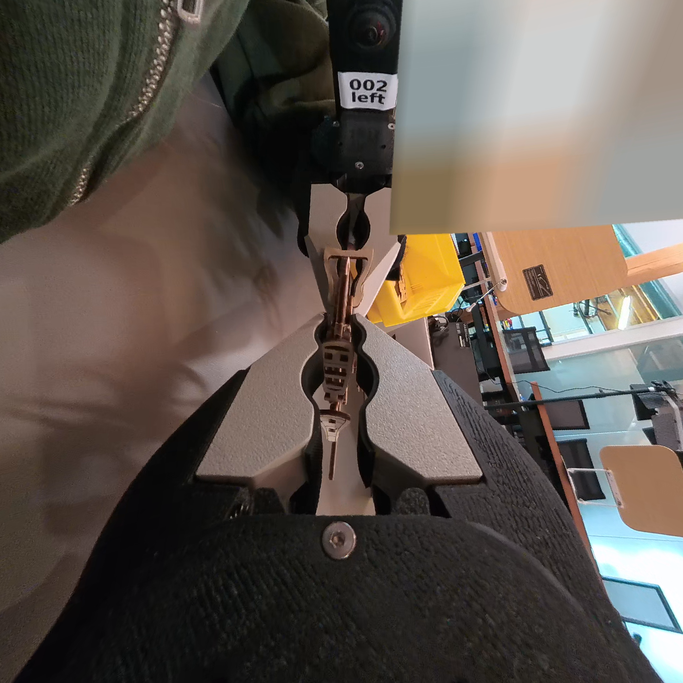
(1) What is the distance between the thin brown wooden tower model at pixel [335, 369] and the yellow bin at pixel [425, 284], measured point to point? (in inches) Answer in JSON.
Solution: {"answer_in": 19.7}
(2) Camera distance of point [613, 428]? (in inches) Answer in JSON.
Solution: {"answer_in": 118.2}
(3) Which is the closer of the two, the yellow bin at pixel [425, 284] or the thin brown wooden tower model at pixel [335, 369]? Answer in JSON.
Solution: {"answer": "thin brown wooden tower model"}
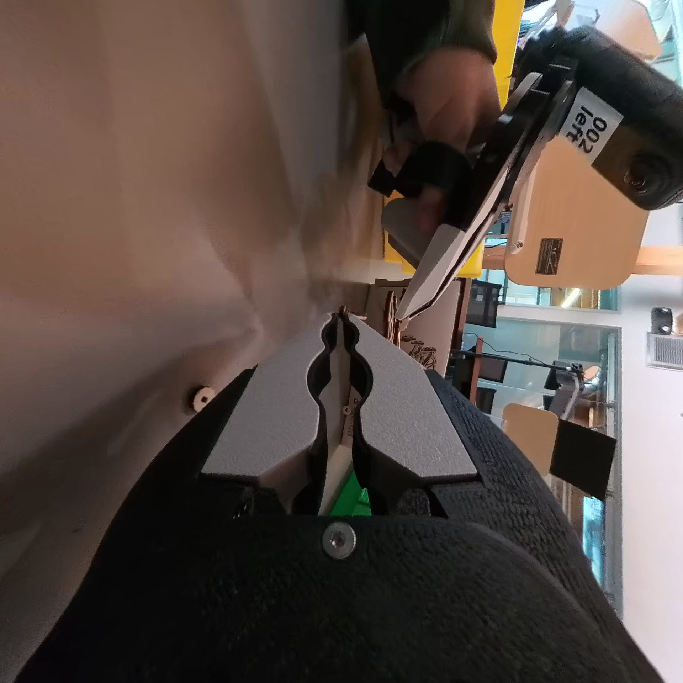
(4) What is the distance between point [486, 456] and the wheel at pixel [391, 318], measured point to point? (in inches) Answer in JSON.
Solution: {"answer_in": 4.9}
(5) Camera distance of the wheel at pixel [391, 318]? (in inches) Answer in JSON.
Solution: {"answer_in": 7.2}
